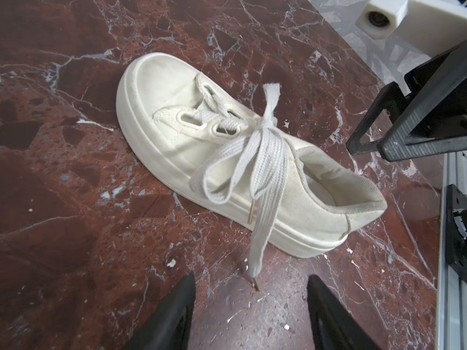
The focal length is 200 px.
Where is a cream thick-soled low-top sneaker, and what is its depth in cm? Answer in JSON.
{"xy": [217, 152], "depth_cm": 13.3}
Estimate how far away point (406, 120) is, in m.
0.138
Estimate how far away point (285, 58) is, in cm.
35.7
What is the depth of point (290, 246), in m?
0.183
